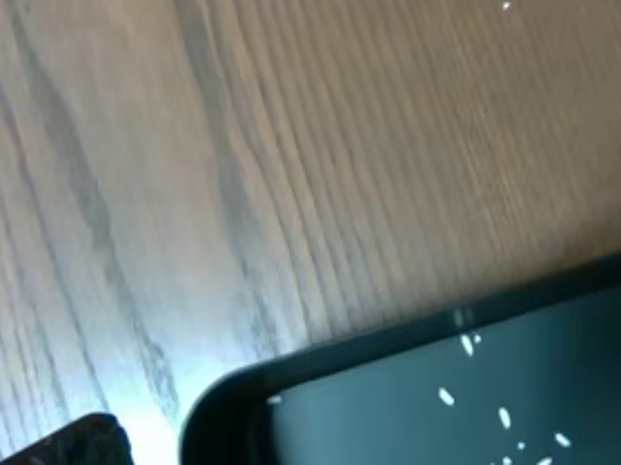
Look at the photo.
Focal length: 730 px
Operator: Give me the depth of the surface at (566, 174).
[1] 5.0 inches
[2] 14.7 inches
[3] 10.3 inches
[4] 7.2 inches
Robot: 3
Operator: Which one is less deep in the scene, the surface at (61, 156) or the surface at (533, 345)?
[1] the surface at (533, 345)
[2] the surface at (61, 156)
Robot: 1
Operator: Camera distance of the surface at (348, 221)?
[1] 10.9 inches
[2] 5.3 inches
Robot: 1
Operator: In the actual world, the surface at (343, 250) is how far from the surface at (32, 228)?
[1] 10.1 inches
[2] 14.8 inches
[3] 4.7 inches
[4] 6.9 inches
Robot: 3
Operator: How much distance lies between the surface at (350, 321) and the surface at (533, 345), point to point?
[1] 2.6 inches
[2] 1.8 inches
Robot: 1
